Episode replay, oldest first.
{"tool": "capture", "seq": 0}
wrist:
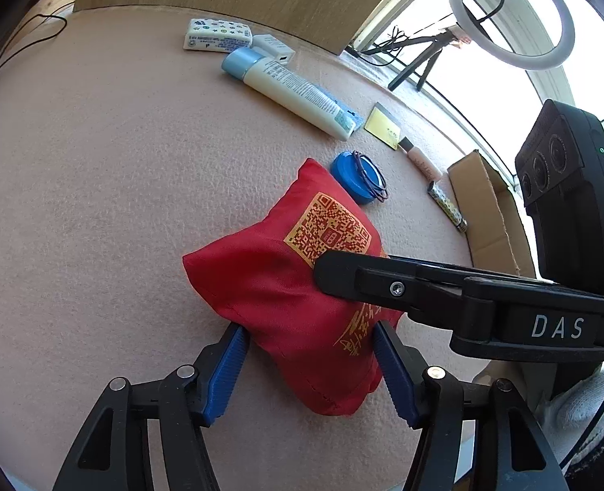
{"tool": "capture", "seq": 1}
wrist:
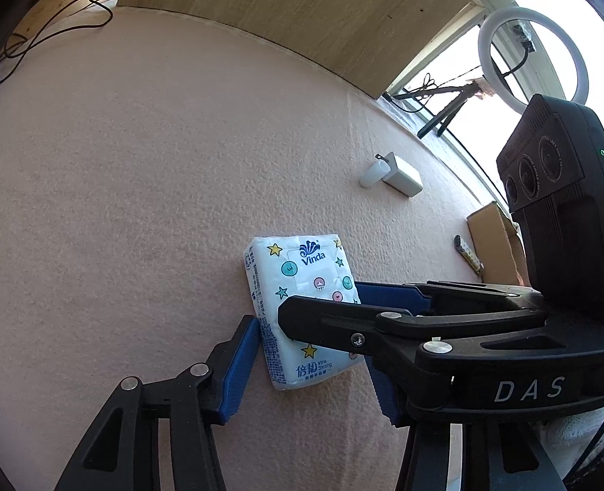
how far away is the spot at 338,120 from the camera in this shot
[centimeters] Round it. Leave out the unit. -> 27
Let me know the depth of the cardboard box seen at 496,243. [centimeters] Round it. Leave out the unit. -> 30
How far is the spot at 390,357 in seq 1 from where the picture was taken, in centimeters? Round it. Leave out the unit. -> 6
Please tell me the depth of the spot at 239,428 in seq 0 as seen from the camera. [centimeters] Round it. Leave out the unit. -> 11
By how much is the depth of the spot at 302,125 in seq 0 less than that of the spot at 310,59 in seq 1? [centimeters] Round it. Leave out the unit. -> 12
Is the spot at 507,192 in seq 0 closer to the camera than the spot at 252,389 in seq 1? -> no
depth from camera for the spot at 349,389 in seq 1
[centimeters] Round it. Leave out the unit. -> 14
